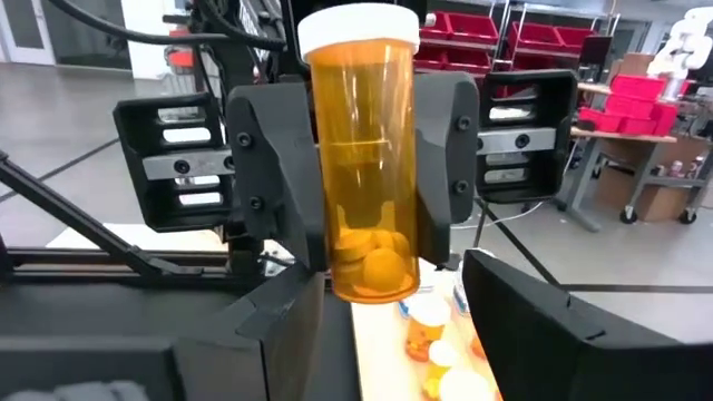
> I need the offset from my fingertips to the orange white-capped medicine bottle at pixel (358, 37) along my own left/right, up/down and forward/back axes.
0.01 m left, 0.06 m up and 0.01 m back
